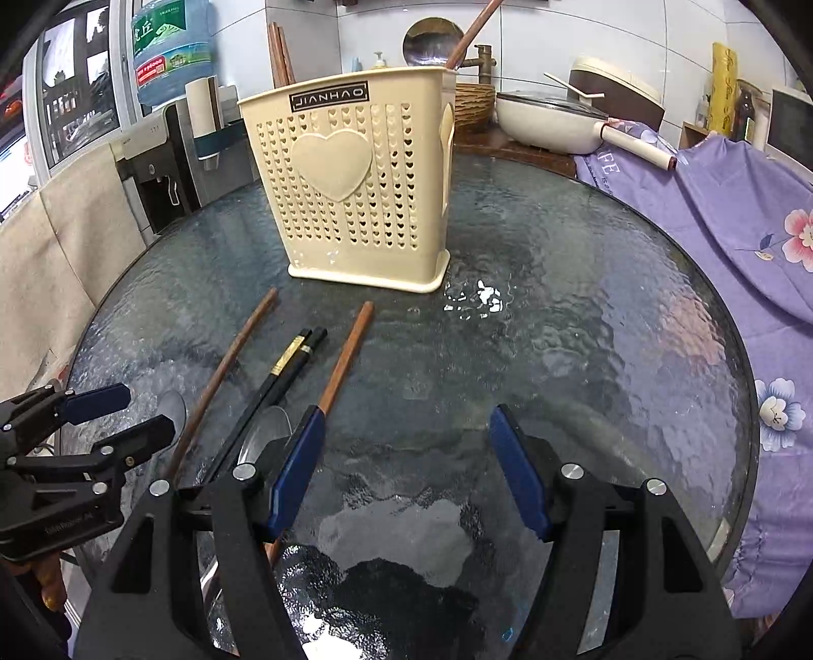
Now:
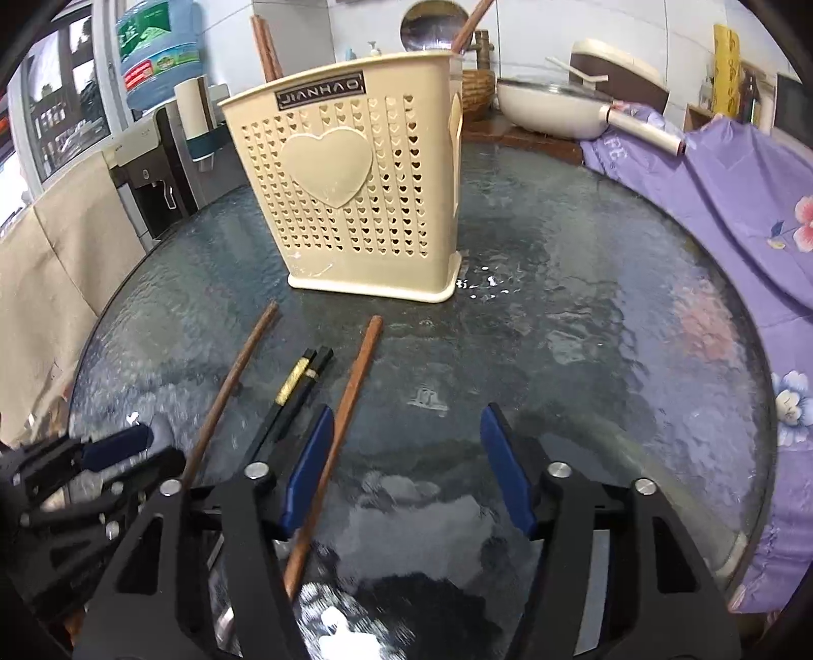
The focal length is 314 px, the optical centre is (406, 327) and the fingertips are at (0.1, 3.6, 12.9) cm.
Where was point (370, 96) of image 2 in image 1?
[373, 103]
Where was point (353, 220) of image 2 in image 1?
[352, 213]
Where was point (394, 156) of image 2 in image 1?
[390, 156]
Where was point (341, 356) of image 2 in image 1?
[334, 337]
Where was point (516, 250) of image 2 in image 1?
[502, 251]
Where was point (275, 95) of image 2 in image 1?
[289, 98]
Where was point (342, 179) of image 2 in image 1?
[344, 176]
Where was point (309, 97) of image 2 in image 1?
[320, 101]
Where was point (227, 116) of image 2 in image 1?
[243, 114]
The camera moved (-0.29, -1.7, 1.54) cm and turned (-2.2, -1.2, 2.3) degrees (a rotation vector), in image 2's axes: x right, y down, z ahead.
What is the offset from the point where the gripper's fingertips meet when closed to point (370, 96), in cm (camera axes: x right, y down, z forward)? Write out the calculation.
Match in image 1: (373, 103)
Lens distortion: too large to triangulate
Depth by eye ≈ 11.9 cm
Right of the camera ≈ -1.7 cm
Down from the camera ≈ -11.0 cm
Offset = (right, down, depth) - fingertips = (-1.7, -11.0, 11.9) - (0.1, 3.6, 12.9) = (-1.8, -14.6, -1.0) cm
Would the fingertips close on that exact spot? no
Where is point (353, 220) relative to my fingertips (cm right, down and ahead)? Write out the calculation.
Match in image 1: (352, 213)
Lens distortion: too large to triangulate
Depth by eye ≈ 18.1 cm
Right of the camera ≈ -3.2 cm
Down from the camera ≈ -6.5 cm
Offset = (right, down, depth) - fingertips = (-3.2, -6.5, 18.1) - (0.1, 3.6, 12.9) = (-3.3, -10.1, 5.2) cm
Would the fingertips close on that exact spot? no
